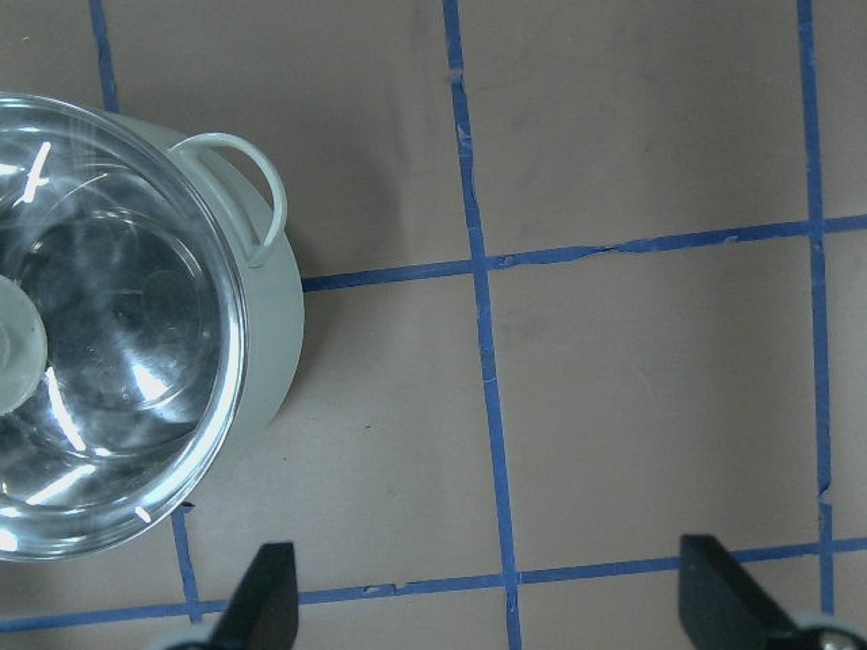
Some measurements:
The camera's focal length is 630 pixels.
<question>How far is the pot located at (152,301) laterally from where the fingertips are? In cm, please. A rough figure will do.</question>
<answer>20 centimeters left</answer>
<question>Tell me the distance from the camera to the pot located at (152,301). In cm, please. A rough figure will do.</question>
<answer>approx. 42 centimeters</answer>
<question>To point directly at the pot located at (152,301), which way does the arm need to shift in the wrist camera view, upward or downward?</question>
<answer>up</answer>
